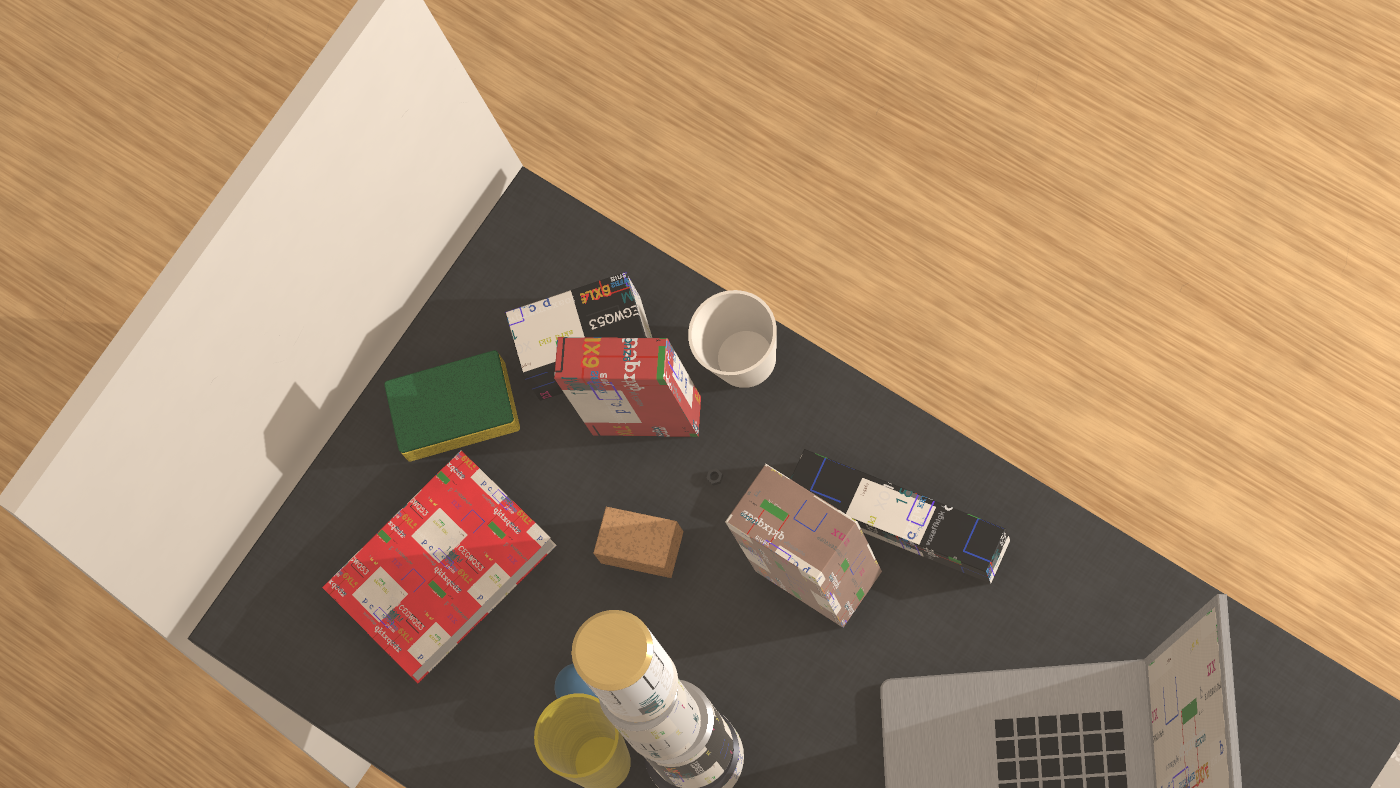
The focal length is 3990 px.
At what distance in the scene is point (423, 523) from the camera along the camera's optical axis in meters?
3.615

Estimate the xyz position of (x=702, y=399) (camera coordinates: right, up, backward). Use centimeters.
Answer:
(0.2, -0.5, -363.5)

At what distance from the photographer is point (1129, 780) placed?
11.321ft

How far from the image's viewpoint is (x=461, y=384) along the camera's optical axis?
364.3 cm

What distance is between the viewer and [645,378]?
3.464 metres

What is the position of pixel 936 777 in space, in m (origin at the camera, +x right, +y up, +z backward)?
(0.206, -0.334, -3.480)

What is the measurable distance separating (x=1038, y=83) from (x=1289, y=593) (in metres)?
0.643

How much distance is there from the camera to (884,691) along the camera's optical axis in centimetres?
351.1

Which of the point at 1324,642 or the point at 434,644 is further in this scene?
the point at 1324,642

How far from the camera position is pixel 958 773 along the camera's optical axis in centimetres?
347.8

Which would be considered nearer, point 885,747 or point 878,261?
point 885,747

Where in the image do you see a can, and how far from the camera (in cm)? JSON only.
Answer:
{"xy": [625, 666], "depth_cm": 316.4}

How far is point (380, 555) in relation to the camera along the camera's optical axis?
361.3 cm

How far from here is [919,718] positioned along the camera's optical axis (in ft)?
11.479

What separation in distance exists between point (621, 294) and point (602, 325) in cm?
3.3

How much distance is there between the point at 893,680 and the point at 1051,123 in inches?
41.87

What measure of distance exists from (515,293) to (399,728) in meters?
0.420

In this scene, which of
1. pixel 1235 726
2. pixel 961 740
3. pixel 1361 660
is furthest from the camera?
pixel 1361 660
